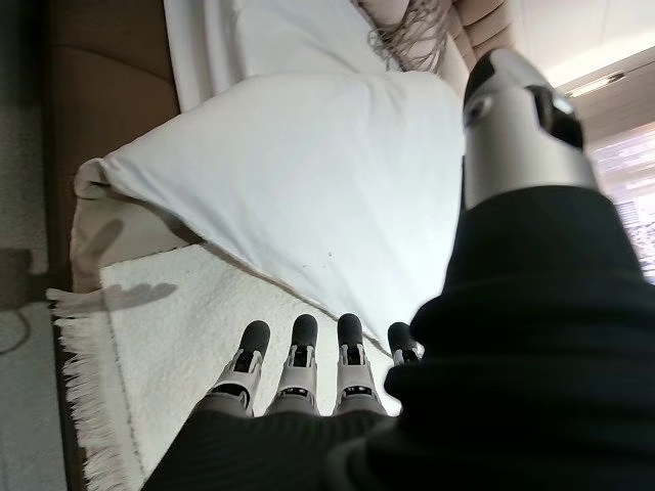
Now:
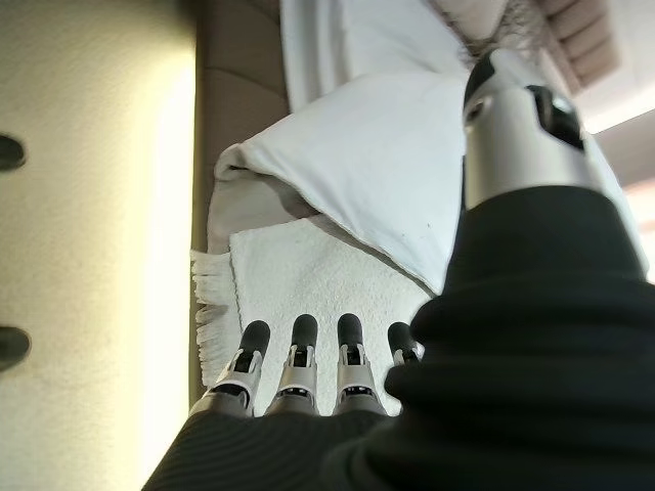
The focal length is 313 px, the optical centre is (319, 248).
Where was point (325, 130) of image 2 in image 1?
[212, 144]
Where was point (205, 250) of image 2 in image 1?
[69, 287]
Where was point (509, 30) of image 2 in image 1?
[416, 16]
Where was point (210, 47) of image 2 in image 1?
[64, 18]
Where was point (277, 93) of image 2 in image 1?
[164, 79]
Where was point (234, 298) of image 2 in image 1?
[111, 345]
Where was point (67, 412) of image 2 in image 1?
out of view
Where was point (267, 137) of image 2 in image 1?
[138, 151]
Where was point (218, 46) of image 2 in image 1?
[75, 16]
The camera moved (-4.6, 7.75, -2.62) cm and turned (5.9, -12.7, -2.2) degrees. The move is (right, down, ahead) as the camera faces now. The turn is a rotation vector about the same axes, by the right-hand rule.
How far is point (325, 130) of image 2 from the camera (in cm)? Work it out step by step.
Same point in image 1: (212, 144)
Lens distortion: small
Corrected for the turn = (212, 144) rotated by (-5.9, 12.7, 2.2) degrees = (290, 180)
Shift in y = 180 - 130 = 50 px
Pixels from centre = 180 - 248 = -68 px
Depth = (focal length * move down - pixels from centre * move ahead) / shift = (313 * 7.75 - (-68) * (-2.62)) / 50 = (2425.75 - 178.16) / 50 = 2247.59 / 50 = 45.0 cm
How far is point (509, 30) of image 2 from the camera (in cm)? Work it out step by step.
Same point in image 1: (416, 16)
Lens distortion: small
Corrected for the turn = (416, 16) rotated by (-5.9, 12.7, 2.2) degrees = (498, 48)
Shift in y = 48 - 30 = 18 px
Pixels from centre = 48 - 248 = -200 px
Depth = (focal length * move down - pixels from centre * move ahead) / shift = (313 * 7.75 - (-200) * (-2.62)) / 18 = (2425.75 - 524) / 18 = 1901.75 / 18 = 105.7 cm
